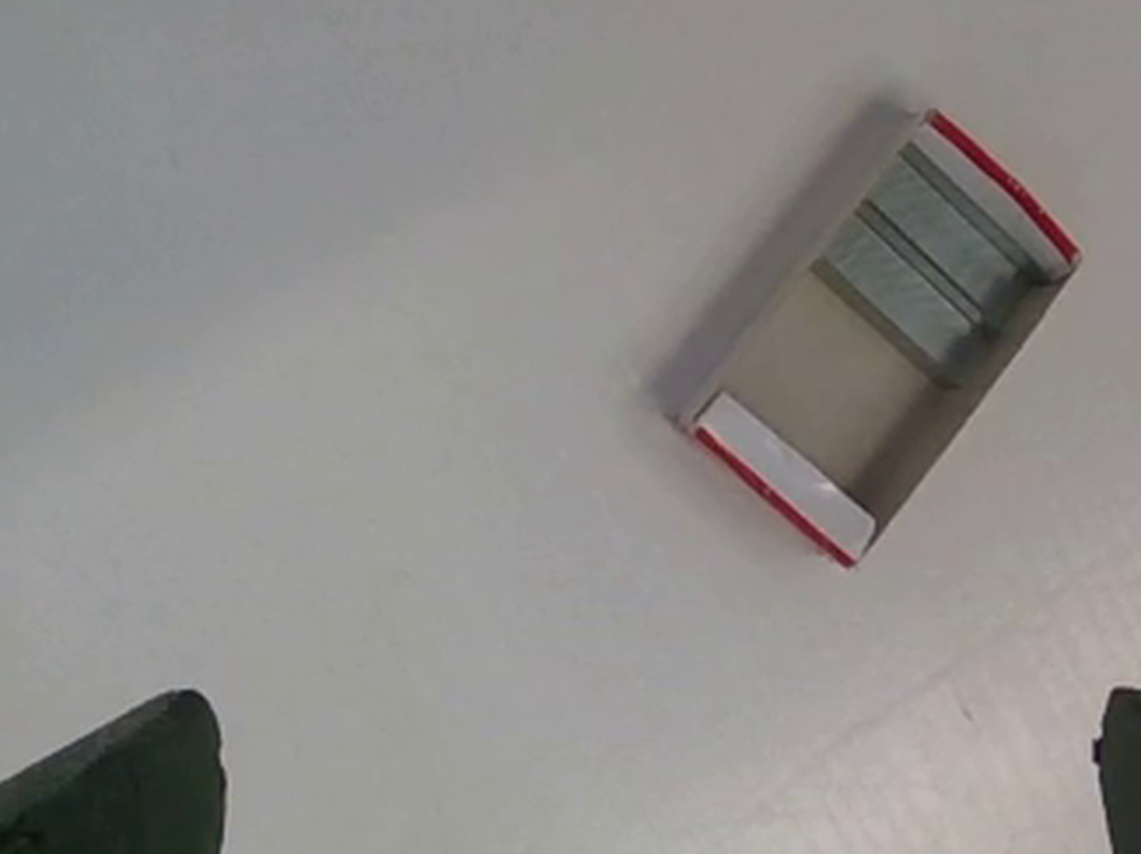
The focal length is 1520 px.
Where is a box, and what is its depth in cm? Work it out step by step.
Position in the image: (890, 330)
Opposite edges: (756, 488), (996, 165)
Size in the image = √((996 − 756)² + (488 − 165)²) = 402 px
Physical size ≈ 6.9 cm
Depth = focal length × physical size ÷ size in the image = 1520 × 6.9 ÷ 402 = 26.1 cm
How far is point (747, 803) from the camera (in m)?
0.265
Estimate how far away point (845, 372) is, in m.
0.257
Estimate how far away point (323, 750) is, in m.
0.242
